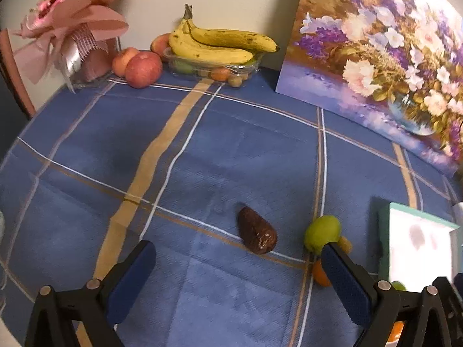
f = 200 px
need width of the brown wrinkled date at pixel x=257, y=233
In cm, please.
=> 3.2 centimetres
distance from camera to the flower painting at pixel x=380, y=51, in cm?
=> 22.6 centimetres
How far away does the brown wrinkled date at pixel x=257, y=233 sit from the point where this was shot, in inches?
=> 7.6 inches
